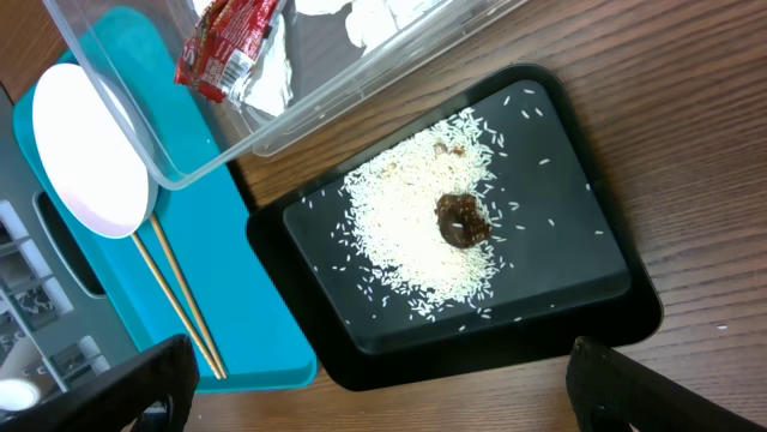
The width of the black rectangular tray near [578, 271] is 192mm.
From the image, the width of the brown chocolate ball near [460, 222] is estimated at 33mm.
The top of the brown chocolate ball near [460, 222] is 25mm above the work surface.
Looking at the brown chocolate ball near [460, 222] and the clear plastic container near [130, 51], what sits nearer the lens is the brown chocolate ball.
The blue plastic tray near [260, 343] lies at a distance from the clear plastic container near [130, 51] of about 333mm.
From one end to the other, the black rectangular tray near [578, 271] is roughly 279mm.
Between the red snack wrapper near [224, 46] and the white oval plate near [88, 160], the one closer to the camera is the red snack wrapper.
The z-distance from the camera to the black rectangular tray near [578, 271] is 277mm.
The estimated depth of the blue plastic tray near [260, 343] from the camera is 445mm.
